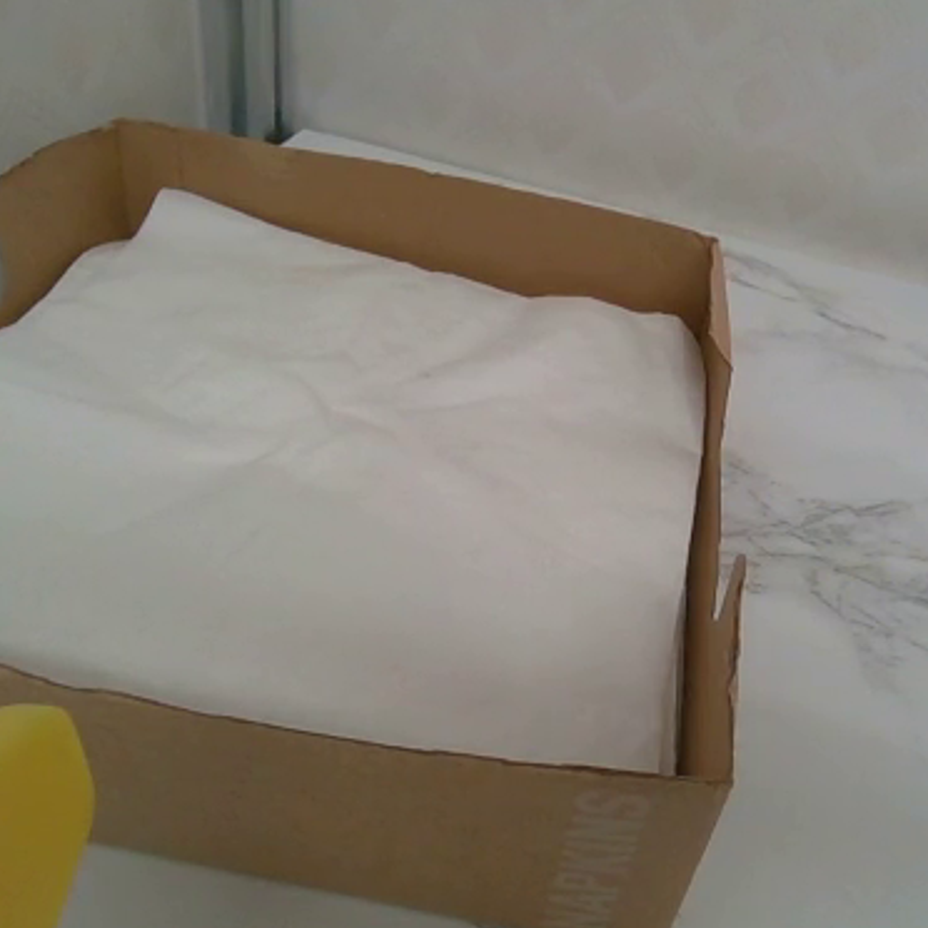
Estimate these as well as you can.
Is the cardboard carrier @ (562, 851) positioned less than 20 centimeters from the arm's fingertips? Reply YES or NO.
YES
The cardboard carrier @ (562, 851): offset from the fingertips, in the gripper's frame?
left by 0.3 centimeters; down by 7.0 centimeters; forward by 4.6 centimeters
